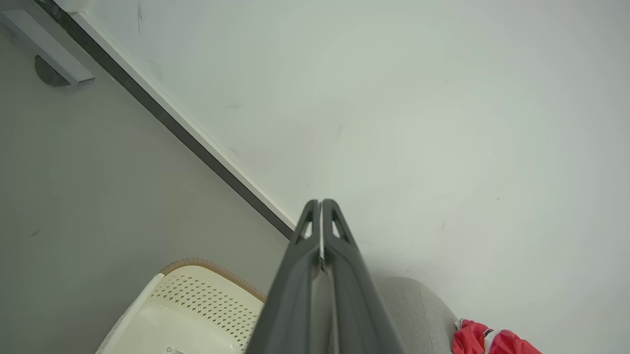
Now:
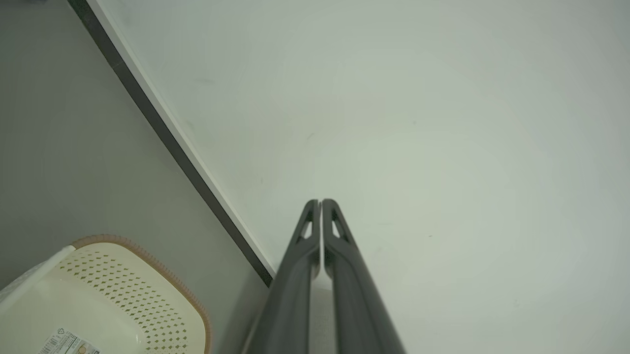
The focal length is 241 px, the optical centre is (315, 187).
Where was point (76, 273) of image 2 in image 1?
[170, 298]
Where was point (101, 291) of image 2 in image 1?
[194, 310]
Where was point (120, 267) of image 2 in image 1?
[204, 286]
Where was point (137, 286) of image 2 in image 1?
[221, 300]
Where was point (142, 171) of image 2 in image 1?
[204, 201]
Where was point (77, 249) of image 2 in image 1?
[165, 275]
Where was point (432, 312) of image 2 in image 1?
[523, 282]
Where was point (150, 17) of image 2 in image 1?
[177, 66]
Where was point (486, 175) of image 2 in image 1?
[547, 115]
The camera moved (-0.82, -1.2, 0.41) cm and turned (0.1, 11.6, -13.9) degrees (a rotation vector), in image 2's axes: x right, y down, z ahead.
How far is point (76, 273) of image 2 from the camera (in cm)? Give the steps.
Same point in image 1: (170, 298)
Lens distortion: too large to triangulate
Depth by eye ≈ 35.6 cm
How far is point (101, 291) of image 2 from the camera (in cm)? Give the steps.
Same point in image 1: (194, 310)
Lens distortion: too large to triangulate
Depth by eye ≈ 38.9 cm
